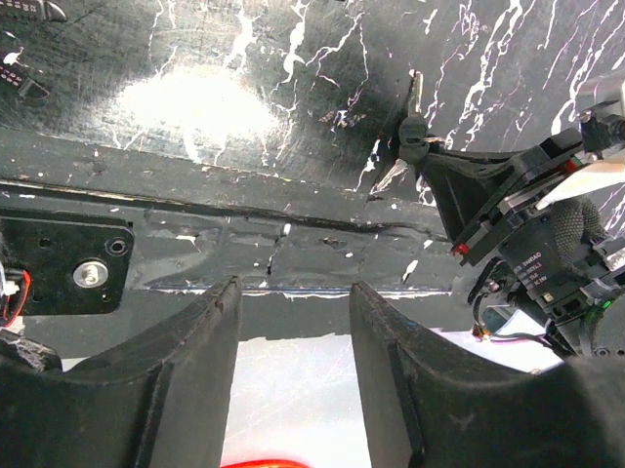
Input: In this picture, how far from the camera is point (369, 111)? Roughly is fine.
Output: 31 centimeters
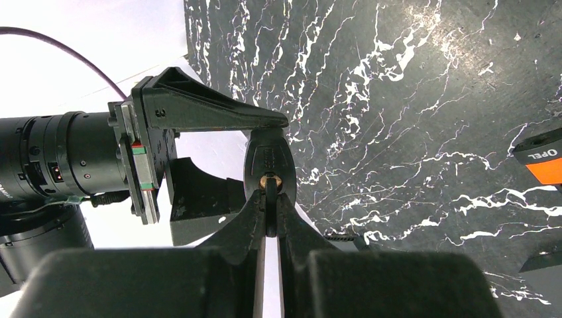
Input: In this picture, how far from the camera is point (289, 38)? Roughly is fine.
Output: 47 centimeters
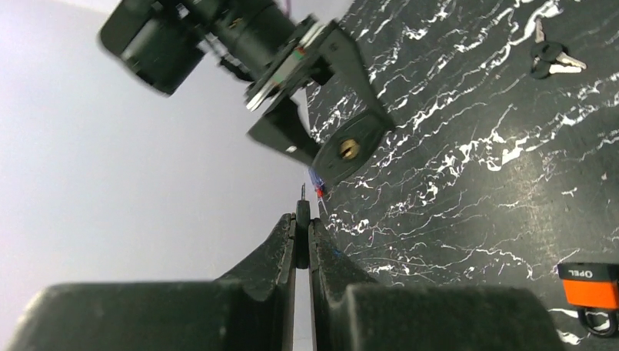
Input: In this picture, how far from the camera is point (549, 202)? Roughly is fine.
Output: 39 centimeters
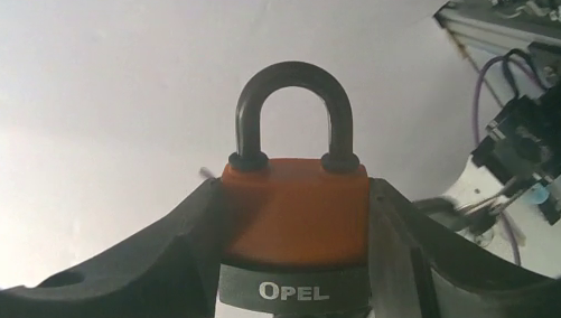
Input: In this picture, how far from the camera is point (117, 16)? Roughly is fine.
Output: 67 centimeters
